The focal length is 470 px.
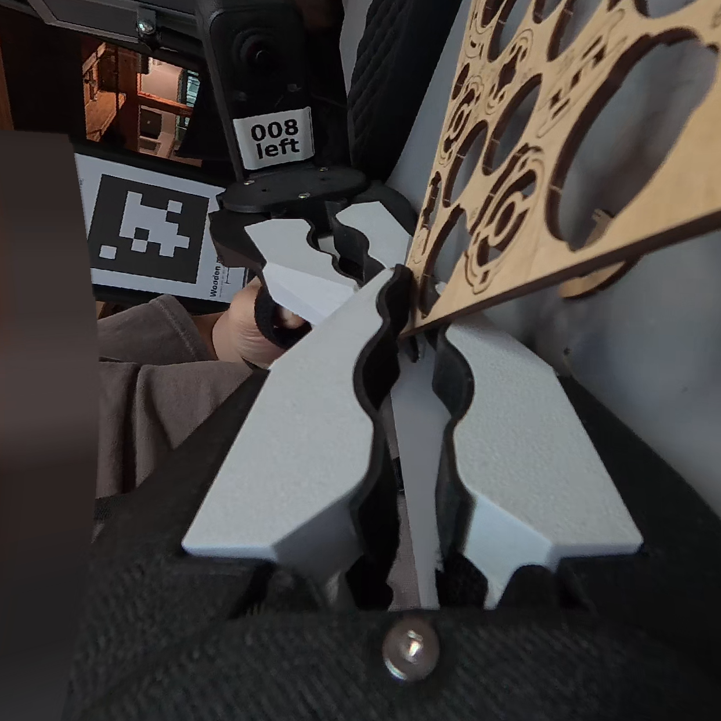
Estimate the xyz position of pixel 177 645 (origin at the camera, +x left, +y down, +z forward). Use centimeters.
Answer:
(2.0, 3.2, 6.0)

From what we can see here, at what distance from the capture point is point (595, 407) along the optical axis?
0.083 metres

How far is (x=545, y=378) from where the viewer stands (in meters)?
0.091

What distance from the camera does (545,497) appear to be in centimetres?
6.9

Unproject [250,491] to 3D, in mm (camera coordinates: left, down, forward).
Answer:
(16, 19, 76)

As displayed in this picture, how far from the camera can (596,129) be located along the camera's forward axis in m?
0.105

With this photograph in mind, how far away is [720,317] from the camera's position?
0.073m

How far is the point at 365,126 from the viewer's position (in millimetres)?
269

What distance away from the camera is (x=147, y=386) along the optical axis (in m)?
0.324

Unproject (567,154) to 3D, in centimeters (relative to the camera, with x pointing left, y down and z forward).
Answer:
(-3.5, -3.5, 7.2)

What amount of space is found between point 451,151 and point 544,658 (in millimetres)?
133

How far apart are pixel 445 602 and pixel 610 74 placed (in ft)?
0.498

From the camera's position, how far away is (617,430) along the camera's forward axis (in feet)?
0.257

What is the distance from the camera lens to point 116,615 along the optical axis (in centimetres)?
6.4

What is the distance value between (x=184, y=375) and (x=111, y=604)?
0.285m
